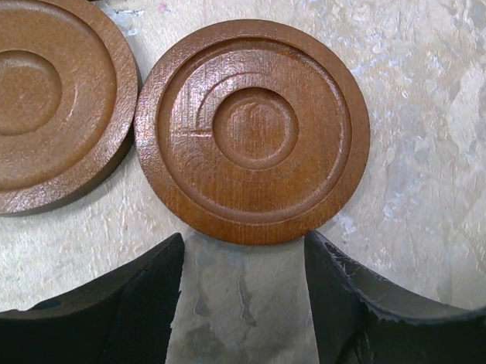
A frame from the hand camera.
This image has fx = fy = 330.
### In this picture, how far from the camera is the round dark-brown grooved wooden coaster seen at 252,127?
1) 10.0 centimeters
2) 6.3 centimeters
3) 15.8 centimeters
3)

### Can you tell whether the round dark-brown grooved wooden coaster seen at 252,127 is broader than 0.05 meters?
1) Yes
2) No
1)

